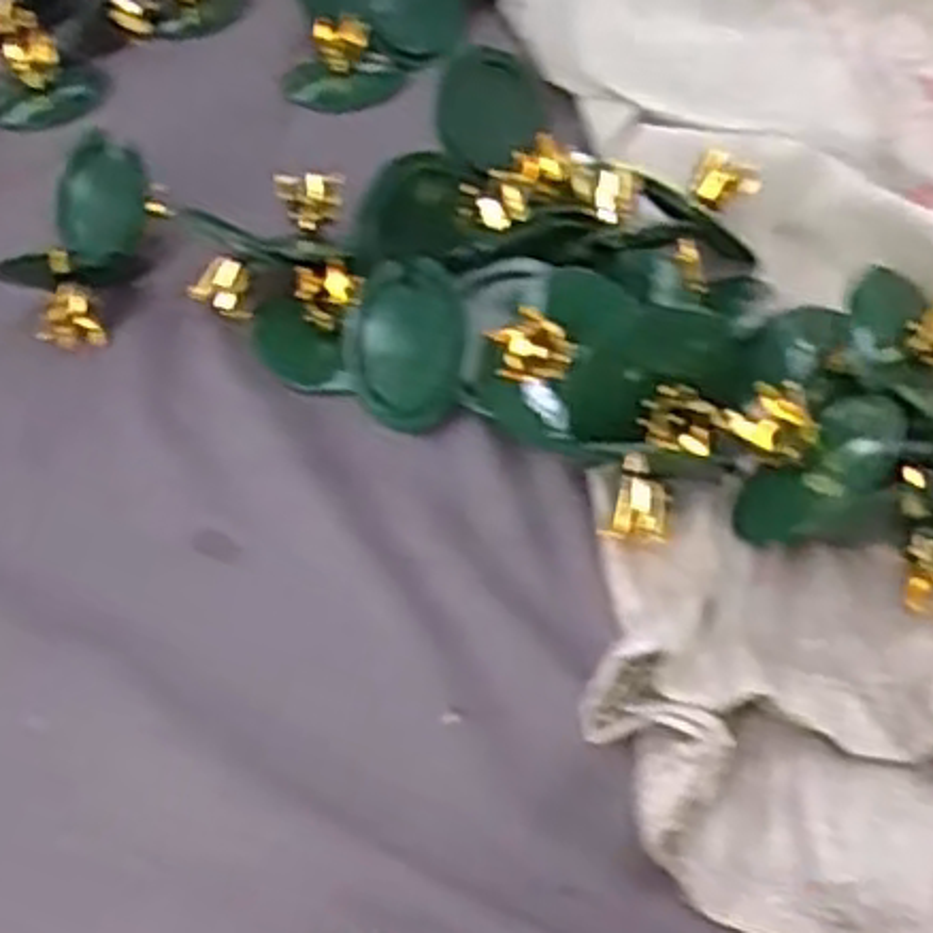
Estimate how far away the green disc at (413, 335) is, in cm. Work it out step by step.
Edge pixels: (409, 257), (410, 434)
Physical size ≈ 7.9 cm
Size in the image = sqrt((410 - 409)^2 + (434 - 257)^2) = 177 px
Focal length ≈ 1210 px
Depth = focal length * physical size / size in the image = 1210 * 7.9 / 177 = 54.0 cm
